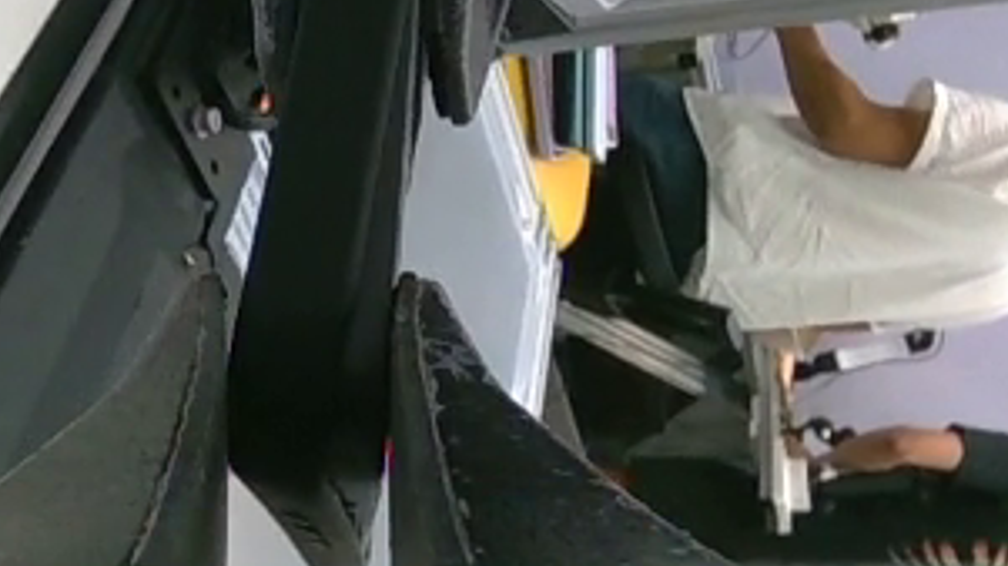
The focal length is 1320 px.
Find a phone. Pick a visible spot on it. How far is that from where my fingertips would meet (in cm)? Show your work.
Where the fingertips would meet: at (316, 306), depth ~ 14.9 cm
Phone: at (329, 202), depth ~ 14.0 cm
Ahead = object depth - fingertip depth = 14.0 - 14.9 = -0.9 cm
Right of the fingertips ~ 0.2 cm
Down from the fingertips ~ -1.2 cm
Straight-line distance = sqrt(ahead**2 + right**2 + down**2) = sqrt((-0.9)**2 + 0.2**2 + (-1.2)**2) = 1.5 cm
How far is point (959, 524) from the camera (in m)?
3.017
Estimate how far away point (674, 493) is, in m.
3.437
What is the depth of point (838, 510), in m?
3.138
